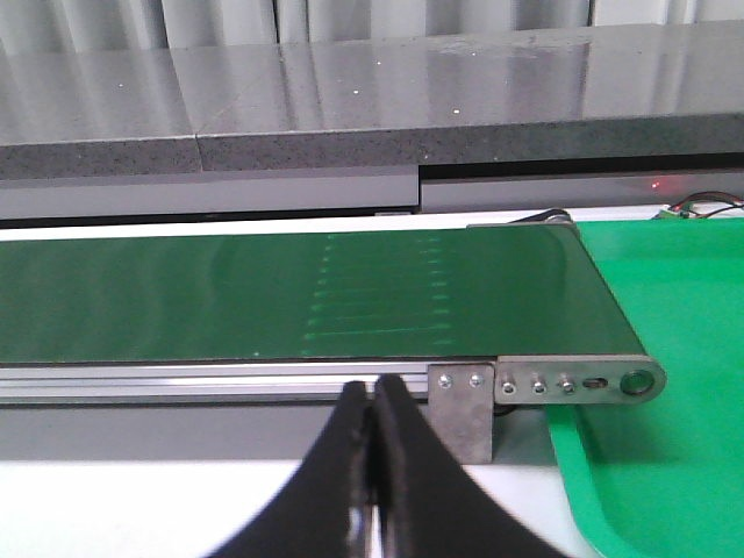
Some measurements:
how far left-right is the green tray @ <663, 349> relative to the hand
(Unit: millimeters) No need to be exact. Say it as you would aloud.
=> Right by one hundred ninety-four millimetres
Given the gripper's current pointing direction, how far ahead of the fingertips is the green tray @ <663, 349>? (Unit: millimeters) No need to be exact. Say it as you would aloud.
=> Two hundred forty-eight millimetres
